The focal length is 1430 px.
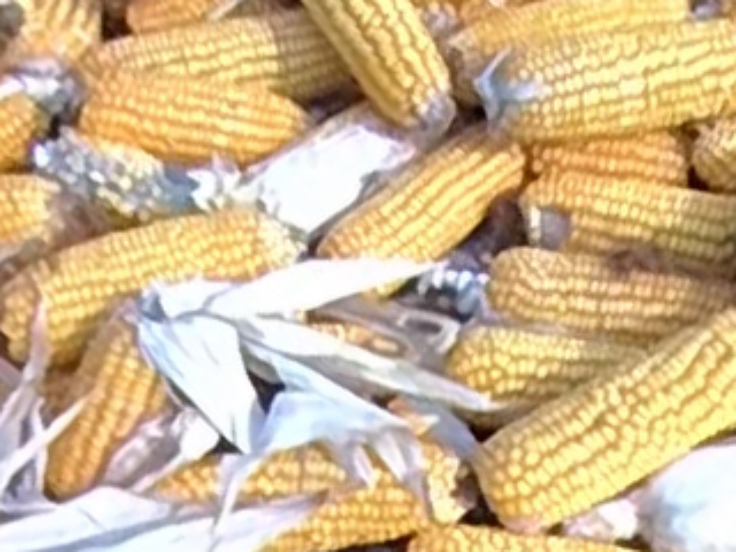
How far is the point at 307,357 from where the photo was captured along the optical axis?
2.191 feet

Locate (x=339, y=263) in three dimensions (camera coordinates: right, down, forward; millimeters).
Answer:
(-14, -6, 714)

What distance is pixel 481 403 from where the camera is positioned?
67.3cm

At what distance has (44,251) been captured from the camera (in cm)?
68.9

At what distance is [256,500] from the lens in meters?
0.606

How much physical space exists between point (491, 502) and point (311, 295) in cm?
14.5

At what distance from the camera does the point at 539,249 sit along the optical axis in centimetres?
72.6

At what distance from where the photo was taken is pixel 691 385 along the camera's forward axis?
62.3 cm

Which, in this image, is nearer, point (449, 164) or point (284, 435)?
point (284, 435)

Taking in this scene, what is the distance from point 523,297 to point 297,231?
0.119 metres

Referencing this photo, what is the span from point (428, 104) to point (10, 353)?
25.0cm

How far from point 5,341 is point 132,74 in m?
0.187

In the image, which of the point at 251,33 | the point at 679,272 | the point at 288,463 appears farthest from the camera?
the point at 251,33

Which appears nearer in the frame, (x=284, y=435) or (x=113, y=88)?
(x=284, y=435)

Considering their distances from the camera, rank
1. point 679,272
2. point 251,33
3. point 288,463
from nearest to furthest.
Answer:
point 288,463
point 679,272
point 251,33

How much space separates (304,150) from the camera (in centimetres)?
77.0

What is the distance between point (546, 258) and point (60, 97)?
294 mm

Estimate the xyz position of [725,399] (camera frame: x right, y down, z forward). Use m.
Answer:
(0.159, 0.054, 0.626)

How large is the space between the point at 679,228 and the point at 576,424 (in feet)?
0.501

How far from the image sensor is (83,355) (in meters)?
0.659

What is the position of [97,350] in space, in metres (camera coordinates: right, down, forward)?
(-0.122, 0.034, 0.650)

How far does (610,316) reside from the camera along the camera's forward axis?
70.2cm

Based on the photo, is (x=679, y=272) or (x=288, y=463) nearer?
(x=288, y=463)
